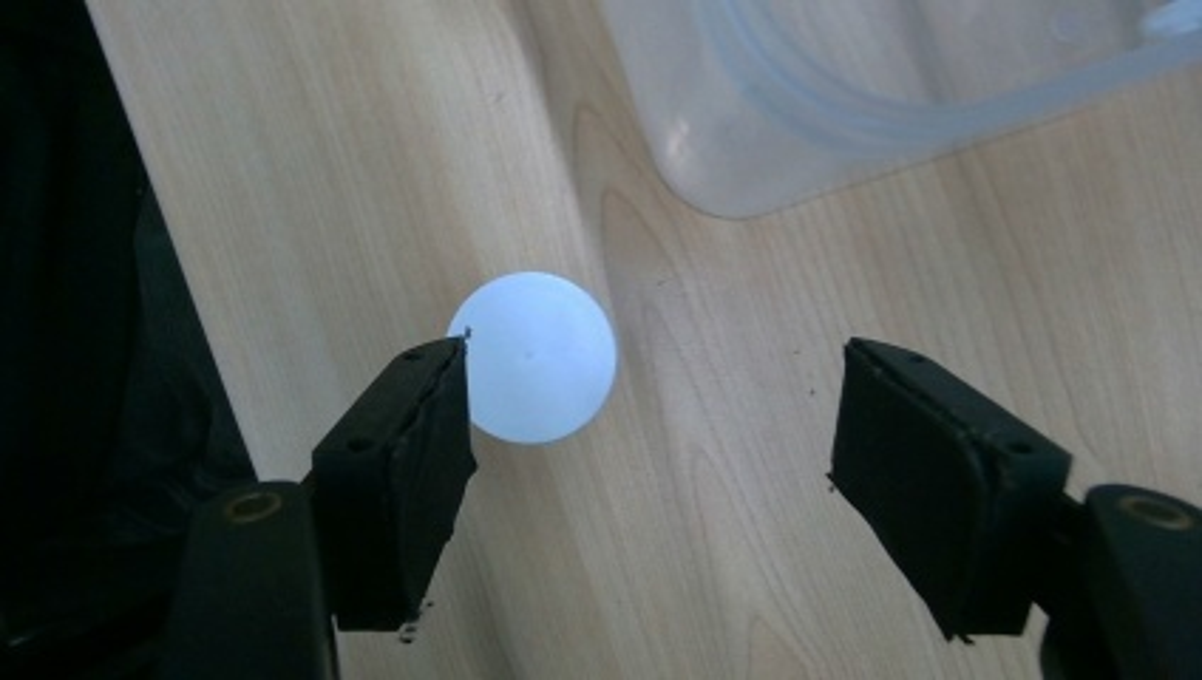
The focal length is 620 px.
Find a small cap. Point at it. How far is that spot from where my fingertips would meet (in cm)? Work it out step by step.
Where the fingertips would meet: at (648, 375), depth ≈ 11.2 cm
Small cap: at (542, 352), depth ≈ 14.1 cm
Ahead = object depth - fingertip depth = 14.1 - 11.2 = 2.9 cm
Right of the fingertips ≈ -2.2 cm
Down from the fingertips ≈ -0.3 cm
Distance = sqrt(ahead^2 + right^2 + down^2) = sqrt(2.9^2 + (-2.2)^2 + (-0.3)^2) = 3.7 cm
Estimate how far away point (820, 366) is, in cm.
20.2
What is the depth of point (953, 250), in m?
0.20
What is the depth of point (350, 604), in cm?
7.2
